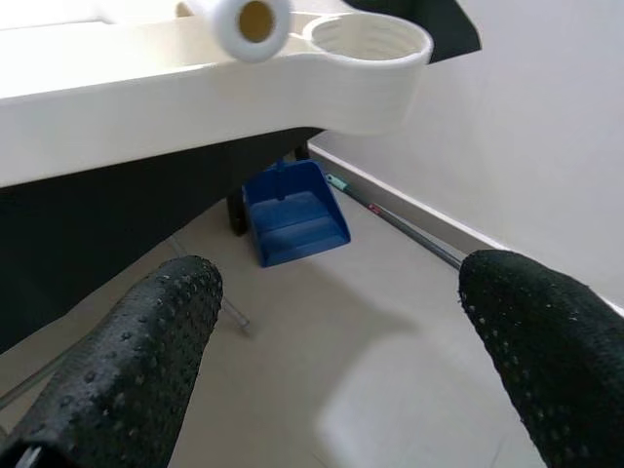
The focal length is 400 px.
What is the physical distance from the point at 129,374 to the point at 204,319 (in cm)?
2.8

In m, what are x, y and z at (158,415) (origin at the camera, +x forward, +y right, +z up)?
(0.066, -0.026, -0.030)

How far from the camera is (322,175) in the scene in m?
1.051

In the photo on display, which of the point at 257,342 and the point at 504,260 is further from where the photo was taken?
the point at 257,342

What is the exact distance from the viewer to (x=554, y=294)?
0.235ft

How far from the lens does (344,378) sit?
32.92 inches

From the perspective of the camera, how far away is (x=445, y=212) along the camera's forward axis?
3.400 feet

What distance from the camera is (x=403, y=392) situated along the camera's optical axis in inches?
32.37

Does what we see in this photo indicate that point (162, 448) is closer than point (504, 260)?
Yes

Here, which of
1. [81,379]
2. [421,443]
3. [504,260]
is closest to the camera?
[81,379]

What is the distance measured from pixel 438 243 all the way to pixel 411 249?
0.249ft

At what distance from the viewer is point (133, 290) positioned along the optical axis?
0.076m

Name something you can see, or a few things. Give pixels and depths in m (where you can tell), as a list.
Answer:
- broom handle (400, 220): 1.117 m
- blue dustpan (292, 214)

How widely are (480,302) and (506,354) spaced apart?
0.014 m

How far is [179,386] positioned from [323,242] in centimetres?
95.2

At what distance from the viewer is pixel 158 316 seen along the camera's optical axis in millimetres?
70

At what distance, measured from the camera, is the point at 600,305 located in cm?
6.8

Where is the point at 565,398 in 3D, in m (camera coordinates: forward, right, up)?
(0.065, 0.041, -0.027)
